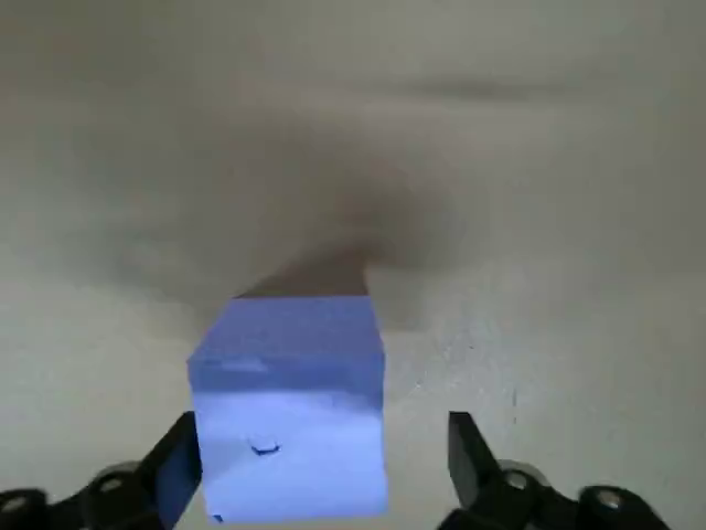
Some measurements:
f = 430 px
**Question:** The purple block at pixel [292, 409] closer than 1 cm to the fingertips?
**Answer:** nope

